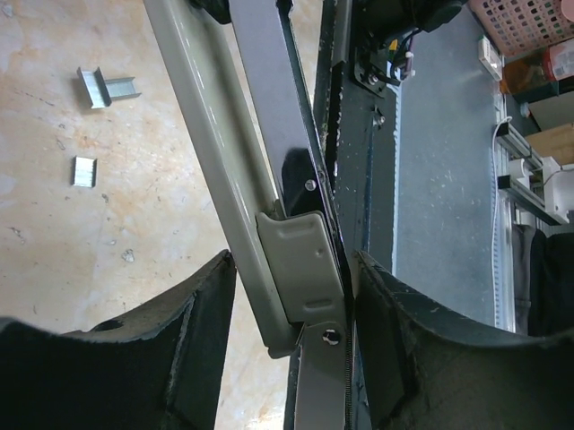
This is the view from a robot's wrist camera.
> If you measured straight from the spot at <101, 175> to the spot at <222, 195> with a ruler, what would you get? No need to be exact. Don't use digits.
Eighteen centimetres.
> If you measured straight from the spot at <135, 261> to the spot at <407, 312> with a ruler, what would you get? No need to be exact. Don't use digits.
Twenty-two centimetres.
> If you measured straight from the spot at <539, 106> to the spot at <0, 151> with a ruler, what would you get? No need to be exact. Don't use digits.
Four hundred eighty-four centimetres.
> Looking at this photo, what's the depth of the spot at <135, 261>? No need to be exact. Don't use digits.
Twenty-five centimetres.
